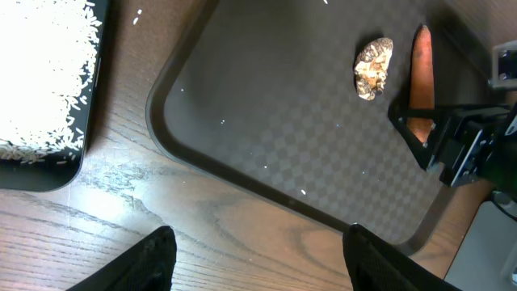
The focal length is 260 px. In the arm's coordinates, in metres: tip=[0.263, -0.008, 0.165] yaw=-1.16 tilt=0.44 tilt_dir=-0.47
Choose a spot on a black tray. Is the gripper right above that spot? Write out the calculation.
Black tray: at (44, 176)
Spot straight below the gripper: (198, 149)
Error right in the image ≈ -0.123 m
Error up in the image ≈ -0.011 m
Image right, in the arm's axes = (cos(yaw), sin(yaw)) = (cos(-1.16), sin(-1.16)) = (0.399, -0.917)
Image up, in the arm's axes = (-sin(yaw), cos(yaw)) = (0.917, 0.399)
Move = error right × image right + error up × image up = -0.123 × (0.399, -0.917) + (-0.011) × (0.917, 0.399) = (-0.059, 0.108) m
Target = tip + move = (0.263, -0.008) + (-0.059, 0.108) = (0.204, 0.100) m
Distance to move = √((-0.059)² + 0.108²) = 0.123 m
Lined up (within 0.02 m)? 0.123 ≥ 0.02, so no
